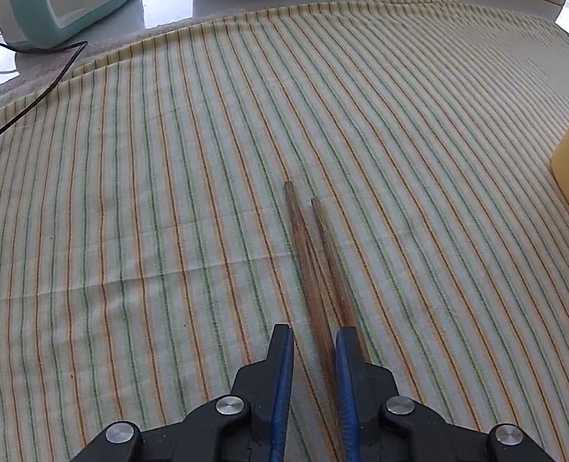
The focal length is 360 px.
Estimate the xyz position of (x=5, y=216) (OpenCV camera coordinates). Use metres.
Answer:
(-0.157, -0.010, 0.156)

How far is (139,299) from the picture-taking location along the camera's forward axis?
13.6cm

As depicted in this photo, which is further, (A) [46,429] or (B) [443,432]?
(A) [46,429]

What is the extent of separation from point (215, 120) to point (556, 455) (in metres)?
0.239

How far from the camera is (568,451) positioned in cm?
9.6

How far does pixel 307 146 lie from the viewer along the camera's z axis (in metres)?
0.181

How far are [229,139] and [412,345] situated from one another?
0.439ft

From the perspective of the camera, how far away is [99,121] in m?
0.193

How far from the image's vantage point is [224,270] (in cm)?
14.4

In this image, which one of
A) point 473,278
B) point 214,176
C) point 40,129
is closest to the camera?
point 473,278

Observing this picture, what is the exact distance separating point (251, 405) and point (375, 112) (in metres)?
0.173

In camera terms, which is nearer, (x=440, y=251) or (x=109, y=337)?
(x=109, y=337)

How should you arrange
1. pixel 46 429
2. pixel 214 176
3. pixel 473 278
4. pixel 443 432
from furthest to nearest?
1. pixel 214 176
2. pixel 473 278
3. pixel 46 429
4. pixel 443 432

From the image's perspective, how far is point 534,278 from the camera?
142 mm

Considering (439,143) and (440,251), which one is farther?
(439,143)

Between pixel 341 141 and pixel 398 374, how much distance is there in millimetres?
119

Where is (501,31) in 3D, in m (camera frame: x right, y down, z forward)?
(0.228, -0.221, 0.291)

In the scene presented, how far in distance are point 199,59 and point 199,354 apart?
0.642ft

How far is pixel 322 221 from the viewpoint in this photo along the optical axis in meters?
0.156

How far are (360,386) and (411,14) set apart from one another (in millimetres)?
334

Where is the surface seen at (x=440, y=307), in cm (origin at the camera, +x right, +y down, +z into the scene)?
(6.4, 3.2, 13.5)

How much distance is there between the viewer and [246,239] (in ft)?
0.497

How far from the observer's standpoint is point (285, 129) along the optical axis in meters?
0.187
